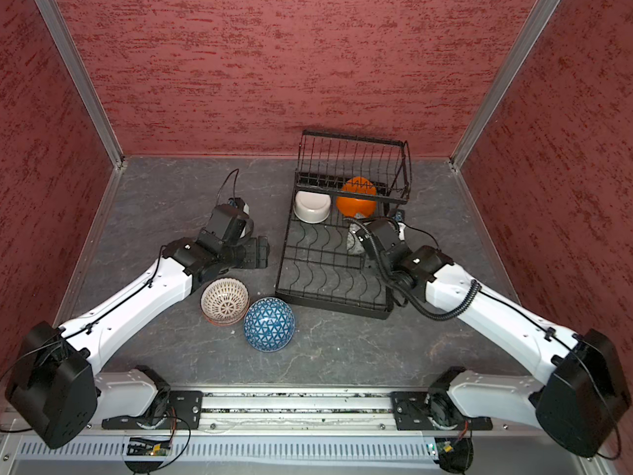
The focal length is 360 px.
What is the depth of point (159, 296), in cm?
51.0
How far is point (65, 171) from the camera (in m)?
0.969
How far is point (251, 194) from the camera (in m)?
1.139
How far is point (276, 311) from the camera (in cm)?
84.7
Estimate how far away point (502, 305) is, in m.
0.490
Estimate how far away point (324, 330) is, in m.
0.867
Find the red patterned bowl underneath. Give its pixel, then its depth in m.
(216, 321), 0.818 m
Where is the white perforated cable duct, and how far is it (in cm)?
(421, 448), 71.7 cm
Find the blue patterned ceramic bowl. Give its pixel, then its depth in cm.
(269, 323), 84.3 cm
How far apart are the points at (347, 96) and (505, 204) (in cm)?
55.7
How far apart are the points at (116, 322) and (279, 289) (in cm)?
51.1
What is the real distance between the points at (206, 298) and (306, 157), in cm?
44.1
